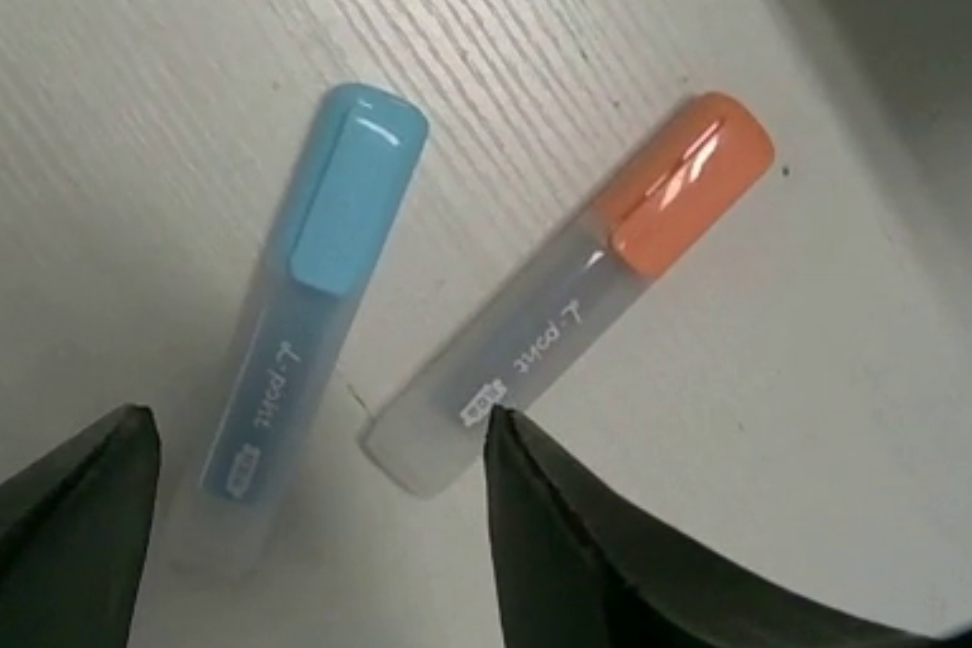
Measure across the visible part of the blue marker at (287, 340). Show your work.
Actual span ~ 12.3 cm
Edge pixels: (198, 566), (384, 95)
Span in pixels = sqrt((384 - 198)**2 + (566 - 95)**2) = 506 px
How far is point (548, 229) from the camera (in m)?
0.238
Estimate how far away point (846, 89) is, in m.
0.239
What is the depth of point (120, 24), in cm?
21.8
